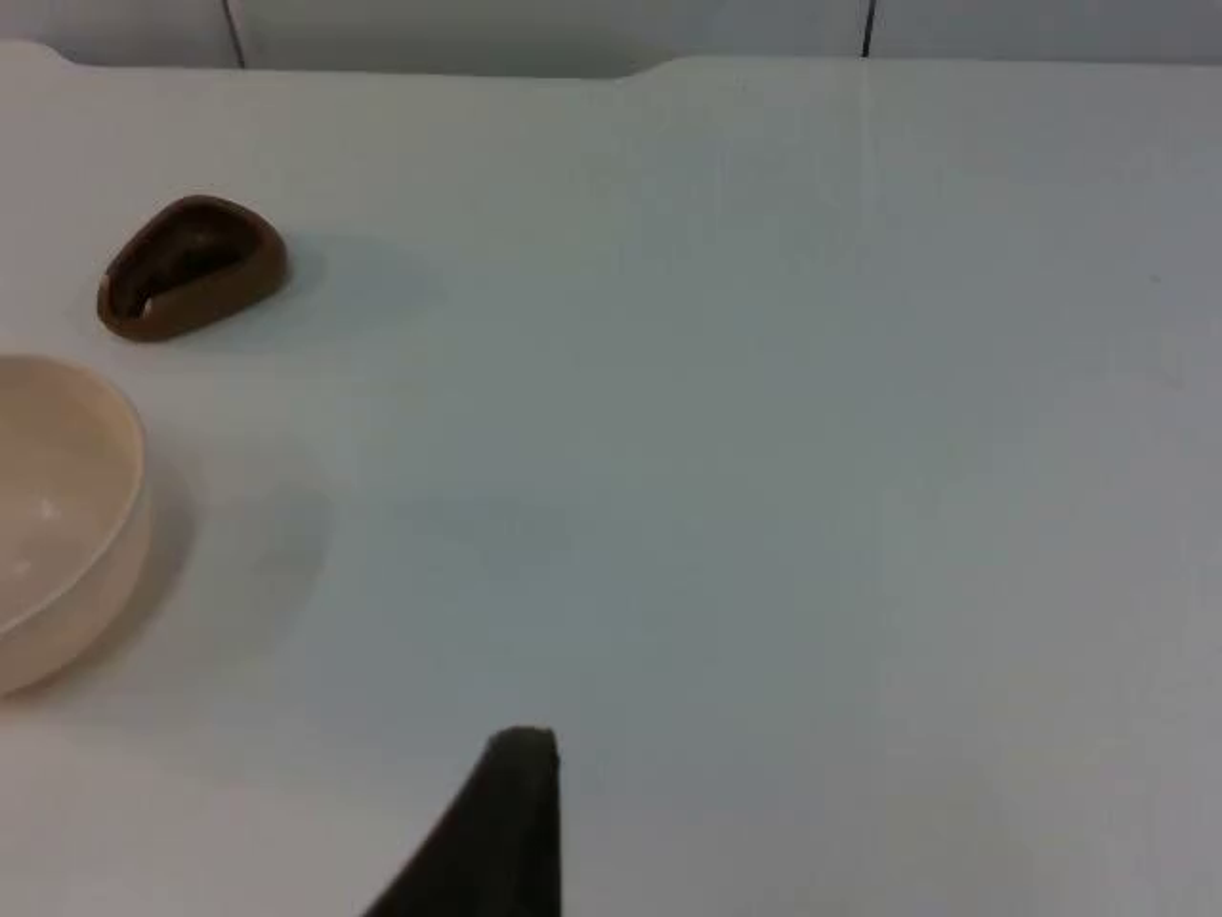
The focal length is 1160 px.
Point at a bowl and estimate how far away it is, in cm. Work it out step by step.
Pixel: (73, 491)
Endpoints: (75, 365), (75, 658)
Span in pixels = 658 - 365 = 293 px
True span ≈ 11.9 cm
Distance from the camera = focal length × true span / span in pixels = 1160 × 11.9 / 293 = 47.1 cm
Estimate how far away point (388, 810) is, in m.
0.41
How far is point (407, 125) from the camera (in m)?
0.69
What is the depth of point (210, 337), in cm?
57.1
